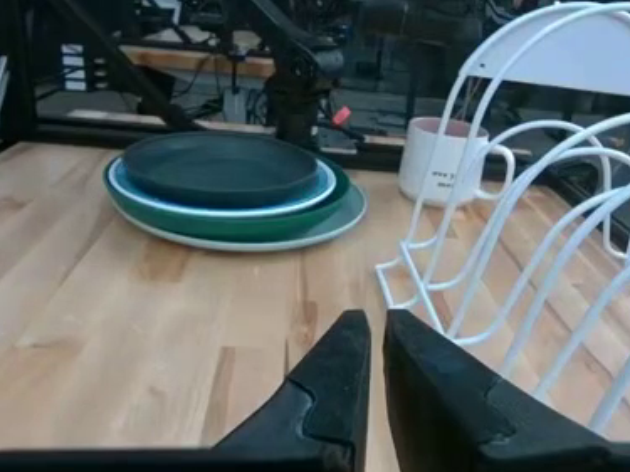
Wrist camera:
I'd like to know the distance between point (619, 246) and point (133, 44). In cm, please. No need to be exact.
=> approx 188 centimeters
Can you tell if point (10, 291) is more than 30 centimeters away from the camera?
=> Yes.
Tell me by how much point (133, 44) is farther from the camera than point (343, 257). In cm, please. No need to be exact.
=> 151 centimeters, approximately.
Based on this photo, what's the distance between point (367, 244) and point (303, 2)? In cm, please. No need to be exact.
=> Close to 32 centimeters.
Can you tell me which is farther away, point (309, 261) or point (619, 246)?
=> The more distant is point (619, 246).
